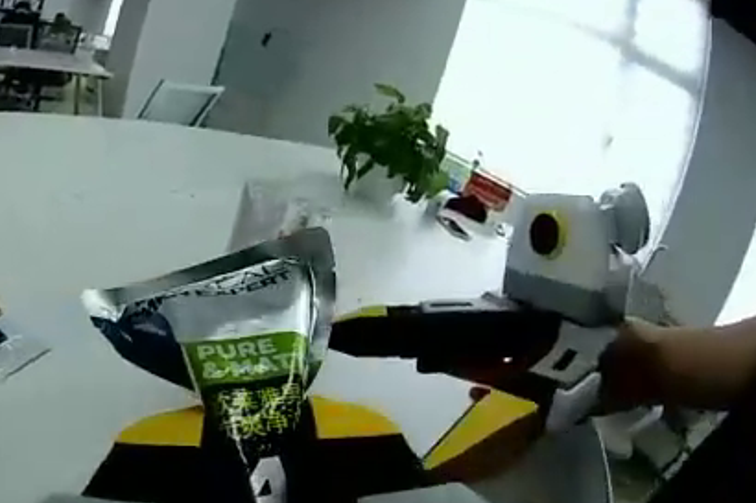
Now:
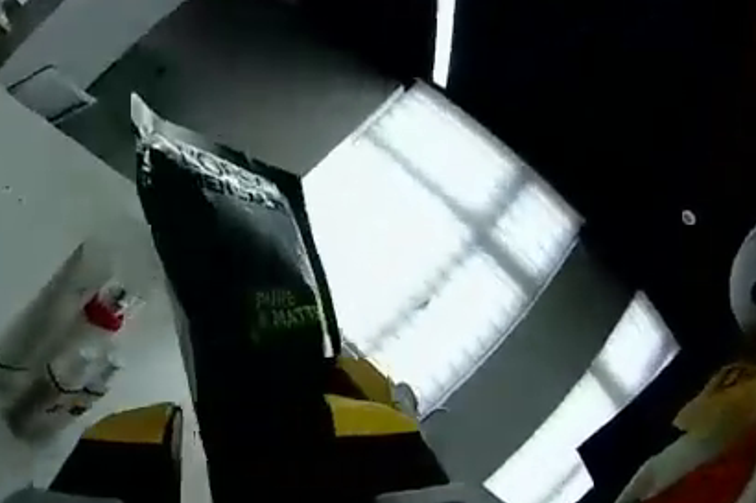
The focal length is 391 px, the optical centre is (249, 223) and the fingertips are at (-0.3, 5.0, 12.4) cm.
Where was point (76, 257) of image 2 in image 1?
[246, 203]
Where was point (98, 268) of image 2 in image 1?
[273, 206]
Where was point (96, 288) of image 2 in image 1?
[279, 224]
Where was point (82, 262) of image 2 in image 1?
[254, 207]
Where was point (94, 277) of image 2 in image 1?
[272, 216]
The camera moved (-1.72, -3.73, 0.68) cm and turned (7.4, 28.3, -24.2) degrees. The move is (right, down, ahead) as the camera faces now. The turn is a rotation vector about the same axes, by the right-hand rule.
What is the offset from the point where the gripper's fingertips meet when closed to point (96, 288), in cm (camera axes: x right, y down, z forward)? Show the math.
Match in image 1: (279, 224)
Lens distortion: too large to triangulate
Depth by eye ≈ 31.1 cm
Right of the camera ≈ -12.9 cm
Down from the camera ≈ 5.5 cm
From the fingertips = (right, down, depth) − fingertips = (-12.9, 5.5, 31.1) − (-0.3, 5.0, 12.4) = (-12.6, 0.5, 18.7) cm
Would closing now pinch that exact spot? no
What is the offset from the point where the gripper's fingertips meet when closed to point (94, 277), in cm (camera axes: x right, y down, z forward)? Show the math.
Match in image 1: (272, 216)
Lens distortion: too large to triangulate
Depth by eye ≈ 30.0 cm
Right of the camera ≈ -12.6 cm
Down from the camera ≈ 4.4 cm
From the fingertips = (right, down, depth) − fingertips = (-12.6, 4.4, 30.0) − (-0.3, 5.0, 12.4) = (-12.3, -0.6, 17.6) cm
Would closing now pinch that exact spot? no
